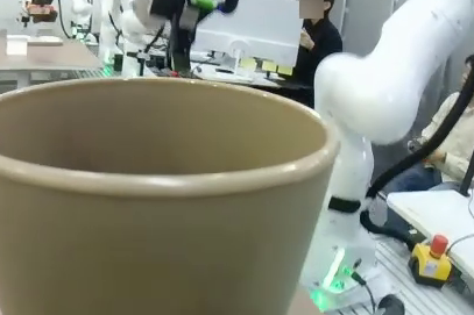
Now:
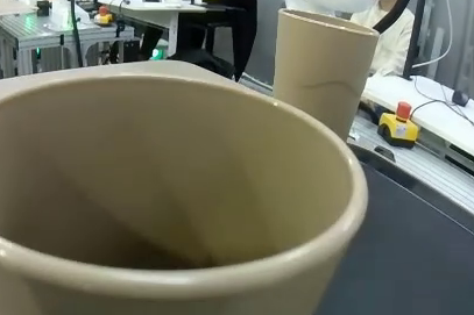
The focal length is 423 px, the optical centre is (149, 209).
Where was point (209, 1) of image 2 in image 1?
[285, 77]
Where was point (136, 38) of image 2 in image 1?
hidden
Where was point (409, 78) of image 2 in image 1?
[467, 194]
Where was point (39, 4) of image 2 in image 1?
[116, 57]
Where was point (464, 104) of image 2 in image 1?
out of view
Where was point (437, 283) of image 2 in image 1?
out of view
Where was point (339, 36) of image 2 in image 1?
hidden
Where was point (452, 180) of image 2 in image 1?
out of view
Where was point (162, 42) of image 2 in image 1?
hidden
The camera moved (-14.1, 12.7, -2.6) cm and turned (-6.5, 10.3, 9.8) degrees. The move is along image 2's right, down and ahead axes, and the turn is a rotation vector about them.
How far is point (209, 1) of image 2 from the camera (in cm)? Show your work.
Same point in image 1: (285, 77)
Lens distortion: too large to triangulate
Depth by eye ≈ 217.0 cm
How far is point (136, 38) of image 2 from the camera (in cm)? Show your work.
Same point in image 1: hidden, so can't triangulate
Depth by eye ≈ 209.3 cm
